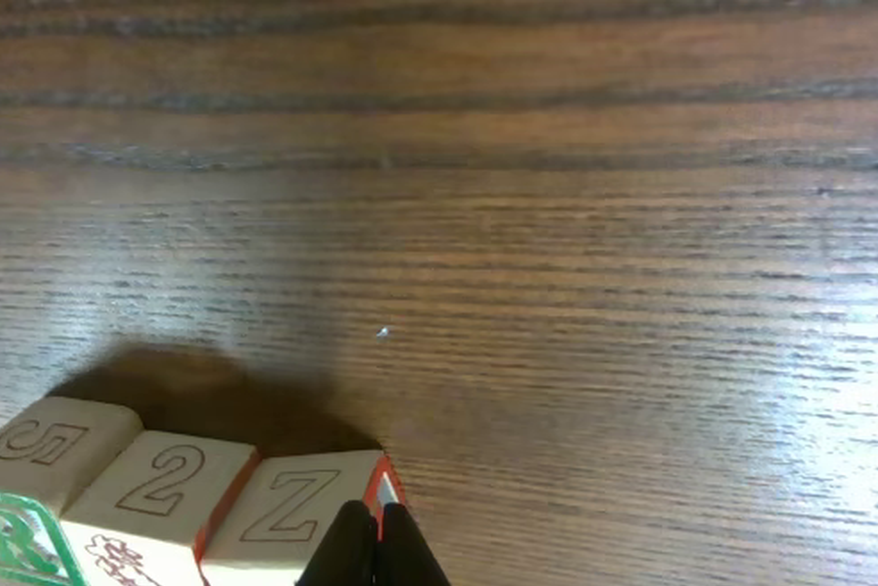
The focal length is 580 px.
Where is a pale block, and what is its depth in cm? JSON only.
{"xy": [9, 488], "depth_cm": 11.8}
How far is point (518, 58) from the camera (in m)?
0.080
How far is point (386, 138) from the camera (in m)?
0.090
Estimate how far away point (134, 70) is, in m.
0.097
